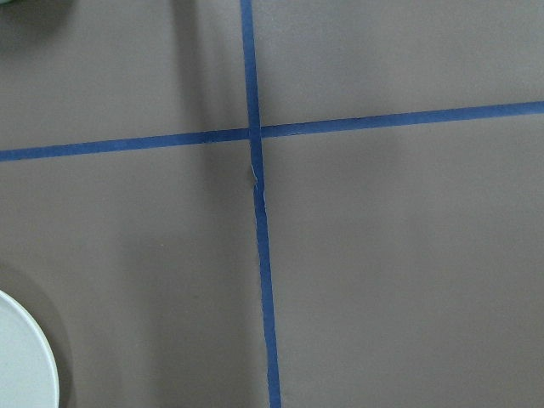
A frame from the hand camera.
Input: Range to the point at (125, 235)?
Output: About 346 mm
Input: Report the depth value at the point at (321, 206).
Output: About 334 mm
Input: how far away is the point at (120, 365) from the camera in this shot
Output: About 345 mm
Input: Estimate how far the point at (5, 390) lies from the point at (321, 206) in the physical scene.
Output: About 326 mm
